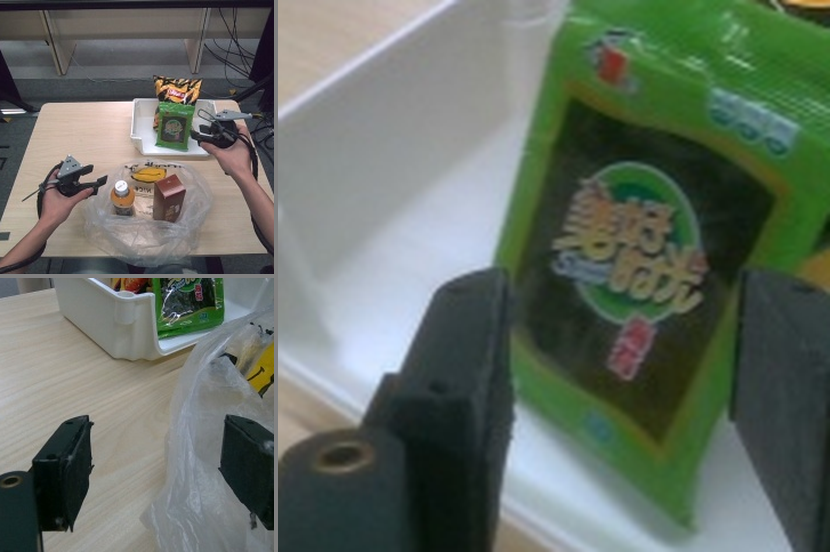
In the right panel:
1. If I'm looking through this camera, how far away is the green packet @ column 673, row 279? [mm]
228 millimeters.
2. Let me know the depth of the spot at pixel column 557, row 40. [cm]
24.1 centimeters.
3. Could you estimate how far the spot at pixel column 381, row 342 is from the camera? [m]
0.305 meters.
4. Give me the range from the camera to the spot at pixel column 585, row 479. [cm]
26.2 centimeters.
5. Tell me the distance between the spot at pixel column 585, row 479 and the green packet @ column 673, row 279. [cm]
8.1 centimeters.
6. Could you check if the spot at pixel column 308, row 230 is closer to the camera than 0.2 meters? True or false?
False.
